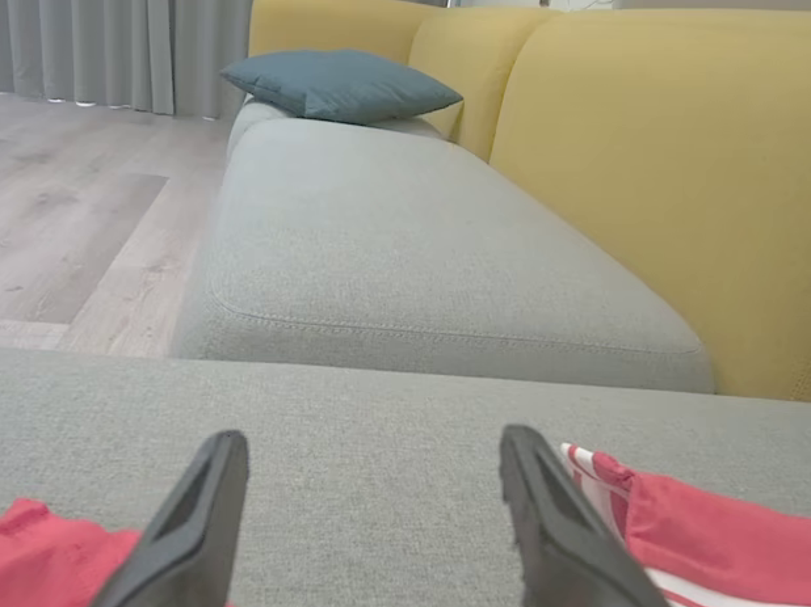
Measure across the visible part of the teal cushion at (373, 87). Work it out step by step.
Actual size ≈ 55.6 cm
Endpoints: (236, 87), (448, 87)
Apparent size = 448 - 236 = 212 px
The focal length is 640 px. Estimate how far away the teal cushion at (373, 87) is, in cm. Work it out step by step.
Depth = focal length · actual size / apparent size = 640 · 55.6 / 212 = 167.8 cm
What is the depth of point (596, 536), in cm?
8.1
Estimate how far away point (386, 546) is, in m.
0.276
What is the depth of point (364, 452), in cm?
33.8
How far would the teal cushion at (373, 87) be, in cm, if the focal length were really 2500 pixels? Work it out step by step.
Depth = focal length · actual size / apparent size = 2500 · 55.6 / 212 = 655.7 cm
